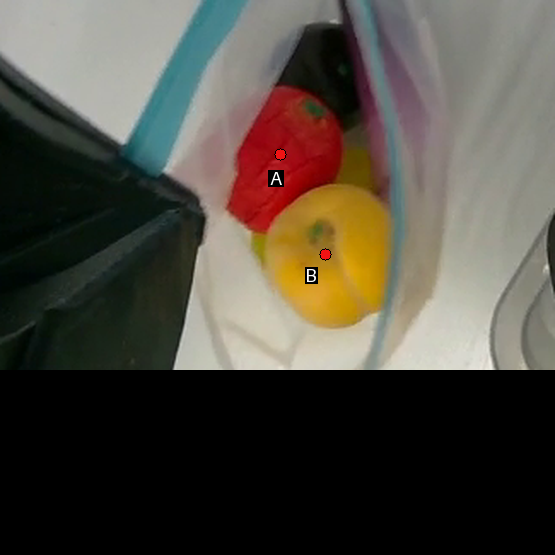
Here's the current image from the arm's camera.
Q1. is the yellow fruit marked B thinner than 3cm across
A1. No.

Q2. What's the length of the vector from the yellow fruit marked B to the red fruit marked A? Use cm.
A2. 5.2cm.

